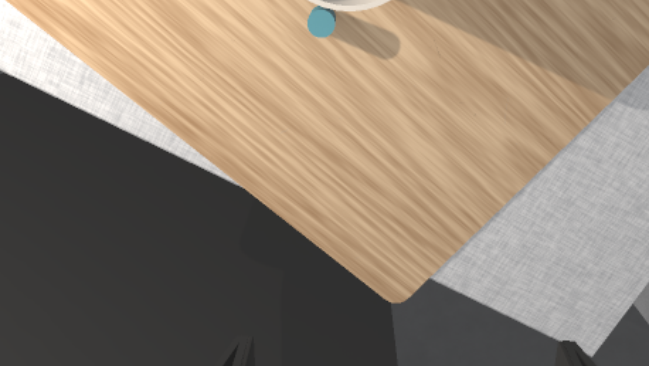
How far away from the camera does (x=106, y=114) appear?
1.653 feet

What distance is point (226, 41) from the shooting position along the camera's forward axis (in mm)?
480

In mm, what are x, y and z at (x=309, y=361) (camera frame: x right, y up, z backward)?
(-19, -238, -914)

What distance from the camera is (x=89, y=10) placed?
475 mm

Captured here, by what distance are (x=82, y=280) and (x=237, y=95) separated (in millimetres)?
449

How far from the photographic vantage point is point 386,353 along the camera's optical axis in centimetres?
102.3

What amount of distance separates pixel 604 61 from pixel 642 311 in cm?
42.9

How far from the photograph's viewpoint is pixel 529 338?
1.65 meters

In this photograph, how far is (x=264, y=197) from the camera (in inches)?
20.54

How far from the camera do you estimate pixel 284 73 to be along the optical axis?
1.595ft

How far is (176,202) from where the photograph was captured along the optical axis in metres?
1.12

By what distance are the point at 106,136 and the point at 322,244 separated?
2.561ft

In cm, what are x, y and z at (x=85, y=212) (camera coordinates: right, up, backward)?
(-33.4, -4.0, -96.7)
